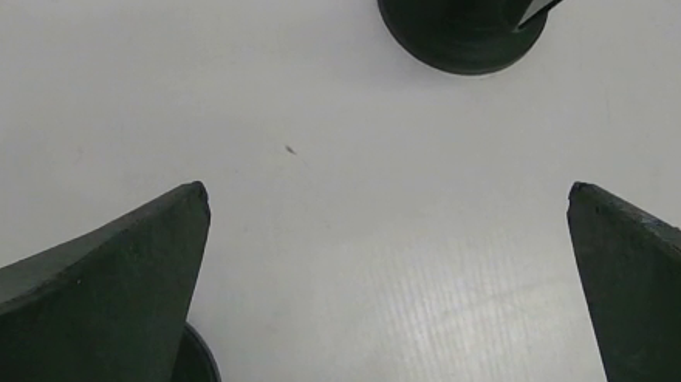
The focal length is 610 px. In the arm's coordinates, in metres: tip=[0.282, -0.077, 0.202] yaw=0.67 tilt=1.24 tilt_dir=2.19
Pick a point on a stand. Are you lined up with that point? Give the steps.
Stand: at (440, 10)
Going straight down, the gripper lands at: (333, 277)
Error right in the image ≈ 0.059 m
Error up in the image ≈ 0.161 m
Image right, in the arm's axes = (cos(yaw), sin(yaw)) = (cos(0.67), sin(0.67)) = (0.784, 0.621)
Image up, in the arm's axes = (-sin(yaw), cos(yaw)) = (-0.621, 0.784)
Move = error right × image right + error up × image up = 0.059 × (0.784, 0.621) + 0.161 × (-0.621, 0.784) = (-0.054, 0.163) m
Goal = tip + move = (0.282, -0.077) + (-0.054, 0.163) = (0.228, 0.086) m
Length of the move = √((-0.054)² + 0.163²) = 0.172 m
Lined up (within 0.02 m)? 0.172 ≥ 0.02, so no
